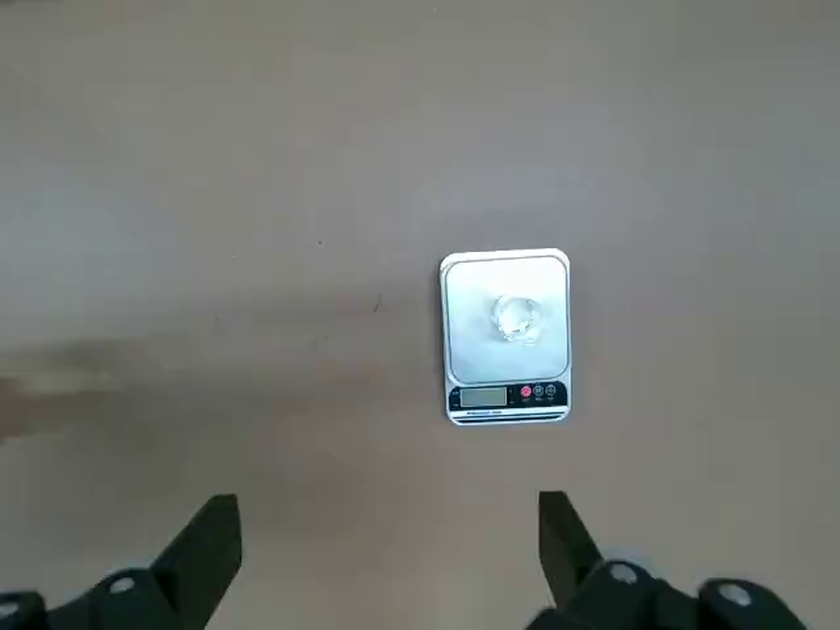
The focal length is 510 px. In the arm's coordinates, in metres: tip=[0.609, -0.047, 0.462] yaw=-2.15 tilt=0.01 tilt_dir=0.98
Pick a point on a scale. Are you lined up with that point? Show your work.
Scale: pixel (503, 298)
Spot straight below the gripper: (419, 319)
Error right in the image ≈ 0.094 m
Error up in the image ≈ 0.026 m
Image right, in the arm's axes = (cos(yaw), sin(yaw)) = (cos(-2.15), sin(-2.15)) = (-0.547, -0.837)
Image up, in the arm's axes = (-sin(yaw), cos(yaw)) = (0.837, -0.547)
Move = error right × image right + error up × image up = 0.094 × (-0.547, -0.837) + 0.026 × (0.837, -0.547) = (-0.030, -0.093) m
New position = tip + move = (0.609, -0.047) + (-0.030, -0.093) = (0.579, -0.140) m
Length of the move = √((-0.030)² + (-0.093)²) = 0.098 m
Lined up (within 0.02 m)? 0.098 ≥ 0.02, so no
